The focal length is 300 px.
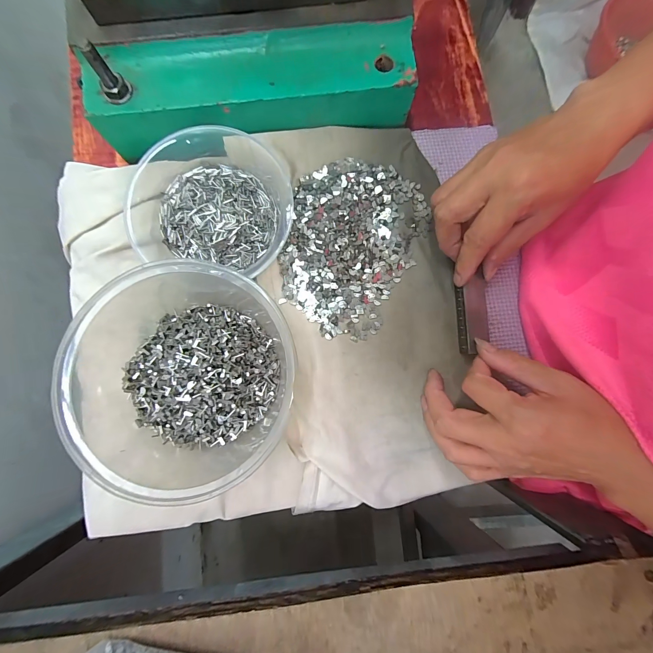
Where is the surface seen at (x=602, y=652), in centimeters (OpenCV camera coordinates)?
(18.7, 22.1, 20.7)

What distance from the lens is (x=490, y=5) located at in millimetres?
829

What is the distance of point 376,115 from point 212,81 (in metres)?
0.135

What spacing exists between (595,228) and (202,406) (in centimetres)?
31.8

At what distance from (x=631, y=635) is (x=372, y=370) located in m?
0.251

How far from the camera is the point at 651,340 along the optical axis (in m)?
0.177

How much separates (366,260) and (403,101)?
0.134m

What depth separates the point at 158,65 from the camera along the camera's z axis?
231 millimetres

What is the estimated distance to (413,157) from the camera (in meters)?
0.274

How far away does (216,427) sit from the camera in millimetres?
222

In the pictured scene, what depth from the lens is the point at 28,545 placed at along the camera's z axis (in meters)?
0.318

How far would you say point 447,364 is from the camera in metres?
0.258

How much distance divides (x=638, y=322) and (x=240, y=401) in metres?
0.263

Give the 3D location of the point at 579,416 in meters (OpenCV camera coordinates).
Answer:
(0.151, 0.054, 0.182)

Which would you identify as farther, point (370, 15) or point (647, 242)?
point (370, 15)

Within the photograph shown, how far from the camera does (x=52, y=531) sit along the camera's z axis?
34.5 centimetres

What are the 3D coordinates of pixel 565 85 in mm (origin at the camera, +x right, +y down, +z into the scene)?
(883, -890, 1127)

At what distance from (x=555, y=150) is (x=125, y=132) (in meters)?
0.313

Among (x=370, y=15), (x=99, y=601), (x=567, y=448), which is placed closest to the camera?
(x=567, y=448)

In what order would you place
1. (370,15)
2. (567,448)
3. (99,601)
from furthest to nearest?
(99,601) → (370,15) → (567,448)

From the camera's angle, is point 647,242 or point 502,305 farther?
point 502,305

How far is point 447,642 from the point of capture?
20.6cm
